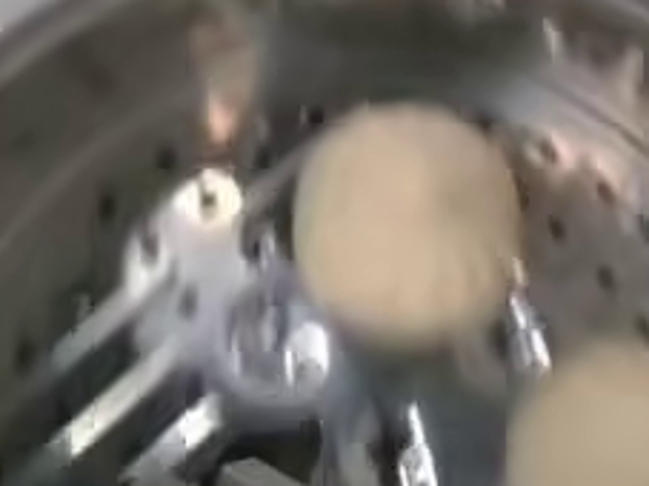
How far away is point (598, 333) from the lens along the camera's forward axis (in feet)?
0.989

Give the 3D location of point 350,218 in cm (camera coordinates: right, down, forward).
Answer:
(0.9, -0.7, 28.9)

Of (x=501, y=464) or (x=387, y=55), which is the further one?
(x=387, y=55)

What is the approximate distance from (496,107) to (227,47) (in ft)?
0.313

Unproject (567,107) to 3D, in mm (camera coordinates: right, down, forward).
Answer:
(87, -48, 326)

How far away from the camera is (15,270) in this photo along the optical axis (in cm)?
31.5

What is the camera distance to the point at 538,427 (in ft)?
0.904

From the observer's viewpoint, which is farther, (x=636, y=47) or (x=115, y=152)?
(x=115, y=152)

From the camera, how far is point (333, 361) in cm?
30.8

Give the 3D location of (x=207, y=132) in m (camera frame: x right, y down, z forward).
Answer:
(-0.039, -0.038, 0.334)

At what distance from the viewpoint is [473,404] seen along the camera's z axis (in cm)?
29.9

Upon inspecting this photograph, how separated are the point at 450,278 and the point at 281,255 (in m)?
0.063

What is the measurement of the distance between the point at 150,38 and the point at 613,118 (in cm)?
15.7

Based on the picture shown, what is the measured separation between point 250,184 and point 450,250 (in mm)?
81

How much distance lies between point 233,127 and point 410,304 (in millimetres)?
96

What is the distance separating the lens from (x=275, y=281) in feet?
1.042

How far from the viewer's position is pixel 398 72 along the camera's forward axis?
332 mm

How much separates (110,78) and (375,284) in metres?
0.105

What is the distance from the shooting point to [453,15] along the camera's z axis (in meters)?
0.311

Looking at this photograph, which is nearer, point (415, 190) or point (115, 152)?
point (415, 190)

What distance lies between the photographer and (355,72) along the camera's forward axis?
332 mm
